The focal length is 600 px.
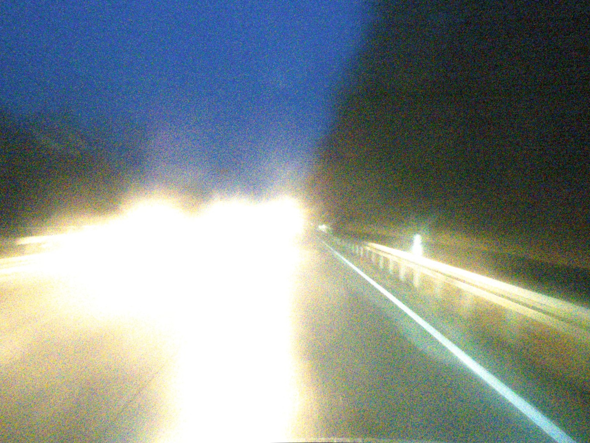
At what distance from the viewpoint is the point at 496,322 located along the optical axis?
882 centimetres

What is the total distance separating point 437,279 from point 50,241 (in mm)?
8784

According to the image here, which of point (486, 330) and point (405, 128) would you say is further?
point (405, 128)

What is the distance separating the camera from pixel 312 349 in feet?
23.8

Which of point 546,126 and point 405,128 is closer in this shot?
point 546,126

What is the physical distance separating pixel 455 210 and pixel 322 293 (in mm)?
11942

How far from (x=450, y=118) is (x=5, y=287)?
18284 millimetres

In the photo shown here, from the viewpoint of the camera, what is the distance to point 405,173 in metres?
35.8

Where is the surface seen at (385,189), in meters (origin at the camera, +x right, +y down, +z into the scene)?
(7.36, -2.50, 48.12)

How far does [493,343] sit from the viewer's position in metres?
7.65

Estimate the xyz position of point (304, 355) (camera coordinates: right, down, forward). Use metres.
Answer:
(0.10, 1.47, 6.84)

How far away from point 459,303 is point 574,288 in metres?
2.52

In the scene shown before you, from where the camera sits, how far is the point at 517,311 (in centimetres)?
866

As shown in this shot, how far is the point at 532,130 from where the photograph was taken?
16.9 m

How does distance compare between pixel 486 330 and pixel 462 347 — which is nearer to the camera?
pixel 462 347

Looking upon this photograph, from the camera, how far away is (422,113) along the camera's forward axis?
26.4 m

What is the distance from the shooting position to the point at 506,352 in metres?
6.96

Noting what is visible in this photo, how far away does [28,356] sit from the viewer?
654 centimetres

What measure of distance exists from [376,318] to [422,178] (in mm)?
23624

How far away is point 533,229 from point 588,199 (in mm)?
1463

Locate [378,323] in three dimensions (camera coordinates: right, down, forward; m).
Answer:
(1.25, 1.46, 8.89)

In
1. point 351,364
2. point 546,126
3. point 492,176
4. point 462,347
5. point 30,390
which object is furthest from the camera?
point 492,176

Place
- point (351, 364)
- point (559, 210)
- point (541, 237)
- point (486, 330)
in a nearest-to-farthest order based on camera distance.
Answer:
1. point (351, 364)
2. point (486, 330)
3. point (541, 237)
4. point (559, 210)
